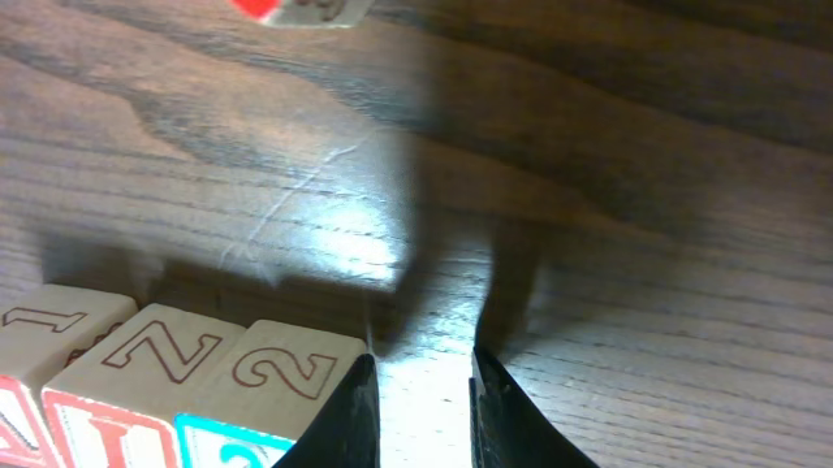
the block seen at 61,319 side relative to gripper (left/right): left
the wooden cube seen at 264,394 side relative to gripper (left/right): left
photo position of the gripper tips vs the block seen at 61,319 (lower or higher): lower
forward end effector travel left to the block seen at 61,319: 0.4 in
